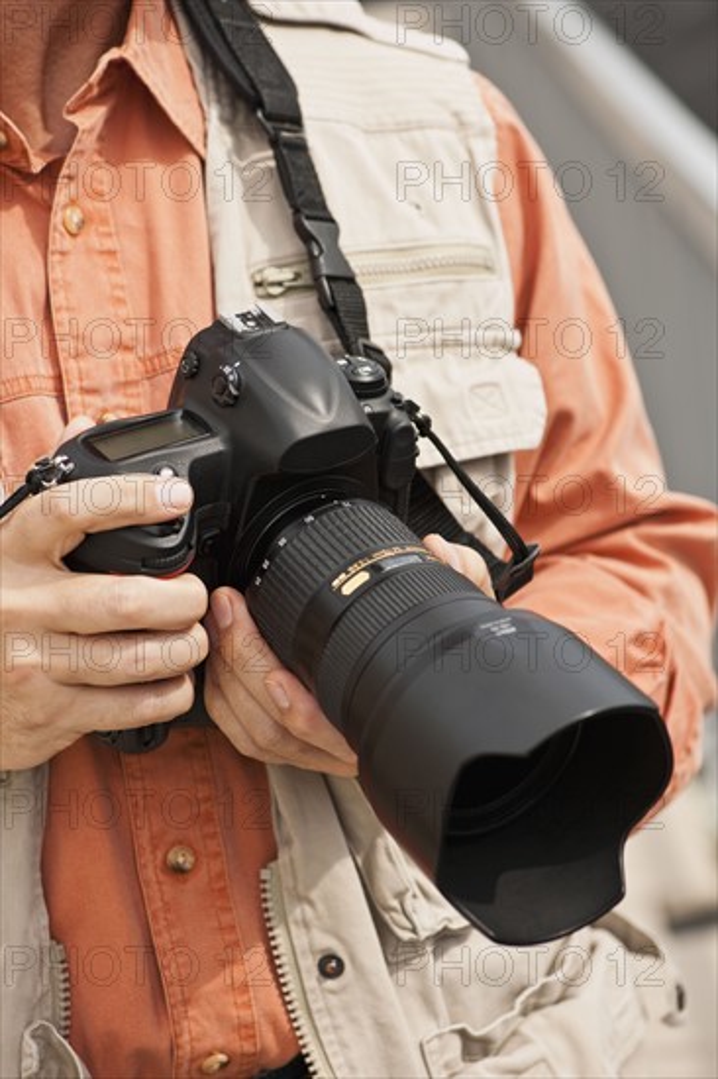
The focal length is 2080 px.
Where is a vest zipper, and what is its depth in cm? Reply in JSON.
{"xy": [385, 267], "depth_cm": 103.8}
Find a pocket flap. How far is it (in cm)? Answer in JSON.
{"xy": [475, 403], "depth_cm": 103.8}
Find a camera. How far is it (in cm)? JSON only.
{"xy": [389, 626], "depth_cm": 83.3}
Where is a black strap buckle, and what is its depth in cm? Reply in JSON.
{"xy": [324, 256], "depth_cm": 98.7}
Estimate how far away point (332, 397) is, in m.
0.88
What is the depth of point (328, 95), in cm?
105.4
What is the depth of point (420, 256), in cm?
104.7
